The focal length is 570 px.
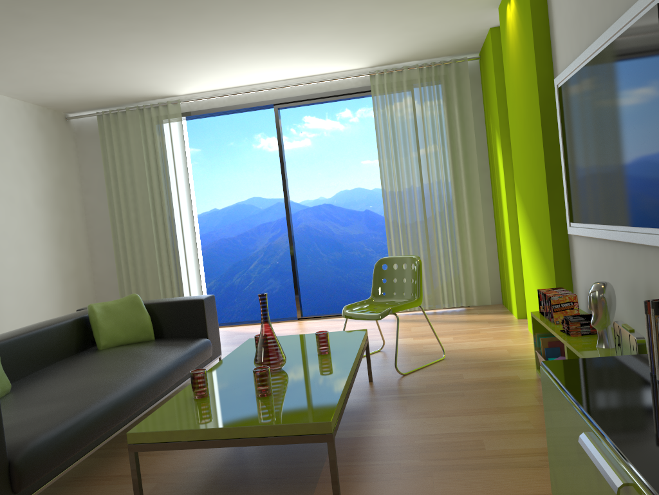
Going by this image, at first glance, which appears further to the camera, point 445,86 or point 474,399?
point 445,86

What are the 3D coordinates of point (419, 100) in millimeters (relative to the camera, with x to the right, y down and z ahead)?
(944, -1528, 5958)

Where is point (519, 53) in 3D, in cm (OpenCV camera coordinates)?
(133, -136, 400)

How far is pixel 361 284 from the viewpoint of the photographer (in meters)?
12.6

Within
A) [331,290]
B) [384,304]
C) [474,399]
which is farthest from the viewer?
[331,290]

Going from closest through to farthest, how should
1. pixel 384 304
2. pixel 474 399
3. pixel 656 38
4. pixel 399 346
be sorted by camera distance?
1. pixel 656 38
2. pixel 474 399
3. pixel 384 304
4. pixel 399 346

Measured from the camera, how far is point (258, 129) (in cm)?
1245

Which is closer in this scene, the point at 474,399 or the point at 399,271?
the point at 474,399

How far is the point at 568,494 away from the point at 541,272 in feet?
8.75

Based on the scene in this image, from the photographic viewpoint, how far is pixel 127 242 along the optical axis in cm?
653

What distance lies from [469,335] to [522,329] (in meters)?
0.46

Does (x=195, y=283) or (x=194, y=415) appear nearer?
(x=194, y=415)

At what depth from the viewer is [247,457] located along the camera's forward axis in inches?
107

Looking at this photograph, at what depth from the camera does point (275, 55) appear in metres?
5.21

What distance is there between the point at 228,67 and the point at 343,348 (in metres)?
3.34

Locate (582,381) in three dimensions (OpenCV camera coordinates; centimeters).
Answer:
(67, 36, 151)

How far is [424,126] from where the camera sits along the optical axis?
19.5 feet

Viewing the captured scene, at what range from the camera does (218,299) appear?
40.3 ft

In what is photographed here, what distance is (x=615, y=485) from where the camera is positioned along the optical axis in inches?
40.8

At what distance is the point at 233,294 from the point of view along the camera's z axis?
12411 mm

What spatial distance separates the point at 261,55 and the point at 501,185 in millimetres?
2522

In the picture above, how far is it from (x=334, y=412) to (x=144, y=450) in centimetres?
75

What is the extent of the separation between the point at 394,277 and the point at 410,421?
1.53 meters
